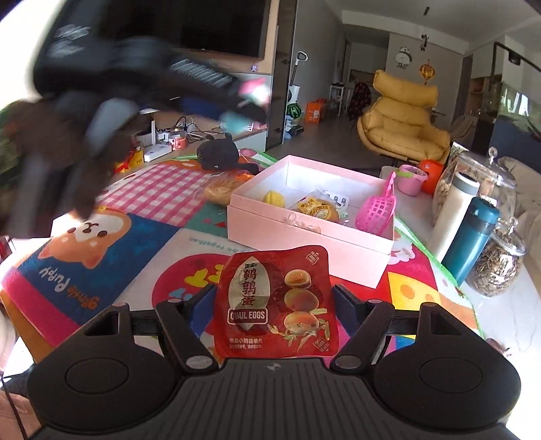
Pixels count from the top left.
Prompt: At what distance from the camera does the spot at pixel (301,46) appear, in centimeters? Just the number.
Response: 296.4

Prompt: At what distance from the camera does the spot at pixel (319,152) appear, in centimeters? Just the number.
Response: 254.4

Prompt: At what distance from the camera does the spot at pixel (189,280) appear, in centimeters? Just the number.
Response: 26.5

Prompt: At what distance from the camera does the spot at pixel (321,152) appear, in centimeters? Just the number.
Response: 252.1

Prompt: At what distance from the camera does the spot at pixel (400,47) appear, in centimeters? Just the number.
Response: 373.7

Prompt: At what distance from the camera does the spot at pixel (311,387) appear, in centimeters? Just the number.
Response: 4.8

